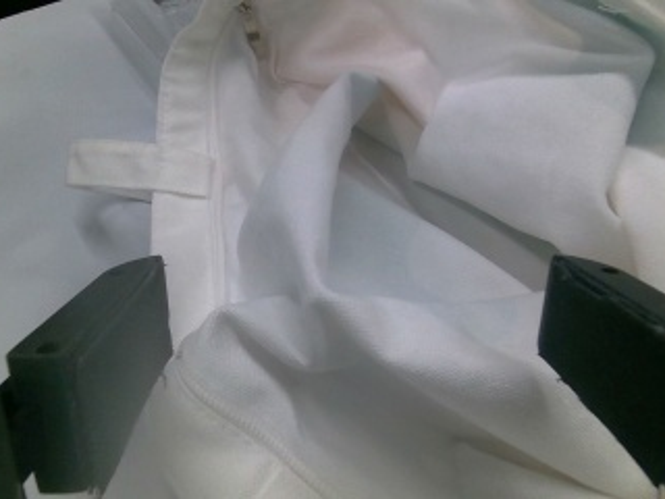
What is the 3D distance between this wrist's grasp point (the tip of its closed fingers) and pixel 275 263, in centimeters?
3.6

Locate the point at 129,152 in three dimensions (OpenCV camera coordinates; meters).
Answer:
(-0.097, -0.046, 0.212)

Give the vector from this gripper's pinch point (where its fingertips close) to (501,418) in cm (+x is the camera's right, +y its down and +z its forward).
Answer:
(3.8, 3.6, 0.1)

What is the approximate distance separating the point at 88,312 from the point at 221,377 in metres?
0.063

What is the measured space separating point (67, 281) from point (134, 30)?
290mm

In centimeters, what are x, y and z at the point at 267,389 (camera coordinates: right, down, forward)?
(-1.9, 4.0, 13.0)

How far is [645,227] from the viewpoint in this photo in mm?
146

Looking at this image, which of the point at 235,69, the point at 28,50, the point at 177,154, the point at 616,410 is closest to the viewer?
the point at 616,410

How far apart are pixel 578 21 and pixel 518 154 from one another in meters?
0.064

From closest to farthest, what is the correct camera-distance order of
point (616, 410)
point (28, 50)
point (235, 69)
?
point (616, 410), point (235, 69), point (28, 50)

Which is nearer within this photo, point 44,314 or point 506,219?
point 506,219

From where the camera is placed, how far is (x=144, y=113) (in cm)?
32.9

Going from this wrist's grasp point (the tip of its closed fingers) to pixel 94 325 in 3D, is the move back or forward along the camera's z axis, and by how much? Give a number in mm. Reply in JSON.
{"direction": "back", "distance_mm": 44}

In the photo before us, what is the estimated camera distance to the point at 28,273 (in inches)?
9.53

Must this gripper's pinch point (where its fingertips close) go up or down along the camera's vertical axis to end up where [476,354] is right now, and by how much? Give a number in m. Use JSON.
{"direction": "down", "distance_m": 0.020}

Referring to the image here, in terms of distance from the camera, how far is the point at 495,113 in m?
0.194

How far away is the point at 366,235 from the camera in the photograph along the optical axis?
19.1 centimetres

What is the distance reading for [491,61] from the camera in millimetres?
216

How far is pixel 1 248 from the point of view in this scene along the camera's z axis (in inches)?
10.07

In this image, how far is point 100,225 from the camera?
0.260 metres

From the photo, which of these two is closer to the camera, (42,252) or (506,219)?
(506,219)

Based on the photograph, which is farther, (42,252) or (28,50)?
(28,50)

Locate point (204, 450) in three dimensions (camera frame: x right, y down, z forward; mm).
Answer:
(-36, 56, 124)

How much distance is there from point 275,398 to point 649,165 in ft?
0.490

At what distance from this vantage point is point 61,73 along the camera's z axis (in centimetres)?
38.0

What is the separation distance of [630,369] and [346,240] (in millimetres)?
126

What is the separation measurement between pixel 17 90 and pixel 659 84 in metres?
0.444
